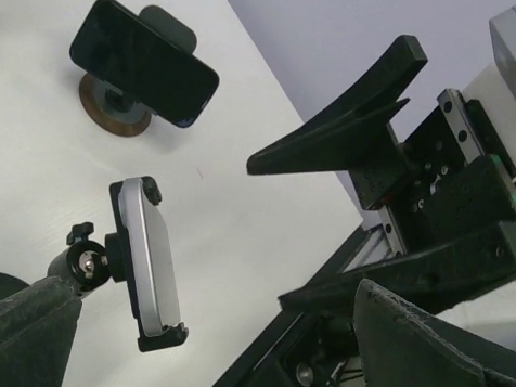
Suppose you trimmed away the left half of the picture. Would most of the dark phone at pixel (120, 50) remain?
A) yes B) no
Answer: B) no
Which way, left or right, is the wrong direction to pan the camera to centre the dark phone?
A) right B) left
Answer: A) right
